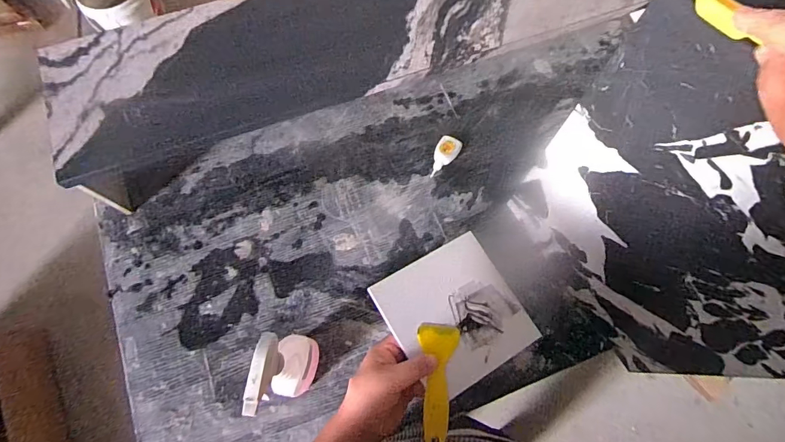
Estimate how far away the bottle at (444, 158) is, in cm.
81.3
